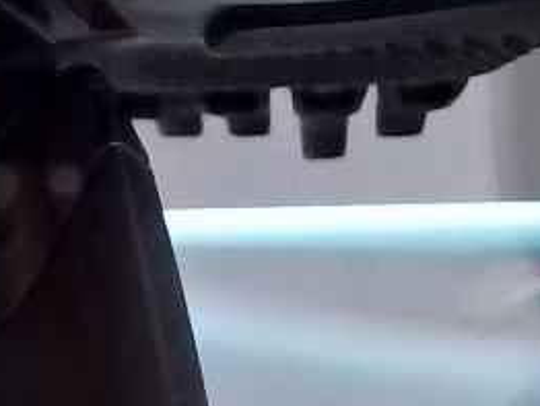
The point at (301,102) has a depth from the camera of 3.8 in.
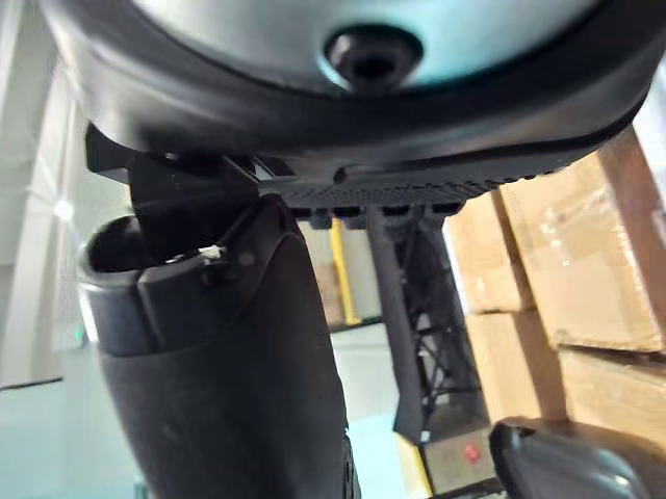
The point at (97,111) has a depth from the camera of 2.1 in.
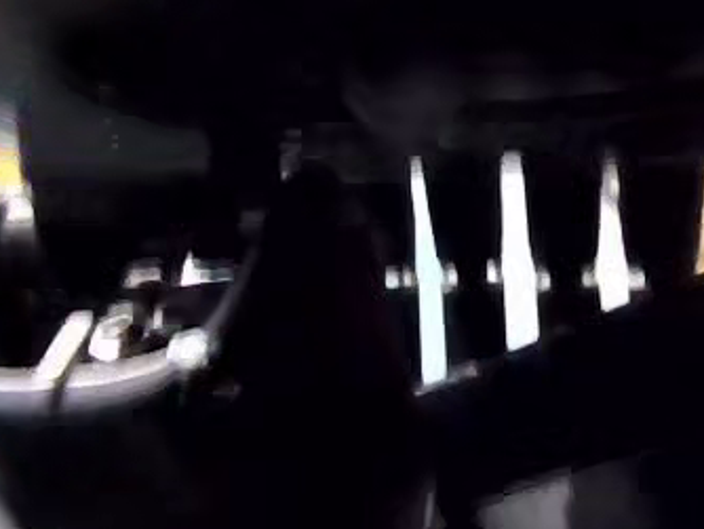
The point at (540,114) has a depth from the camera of 2.3 in.
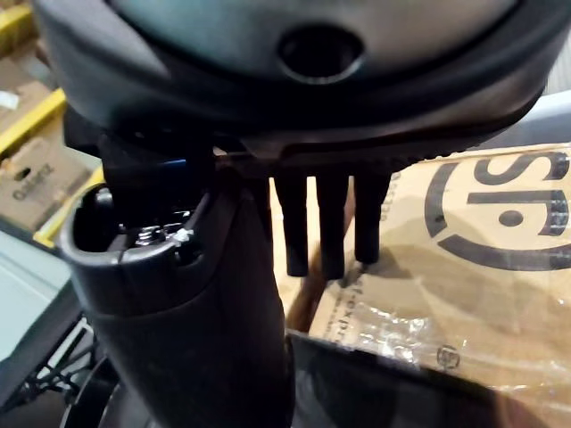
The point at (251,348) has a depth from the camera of 2.5 in.
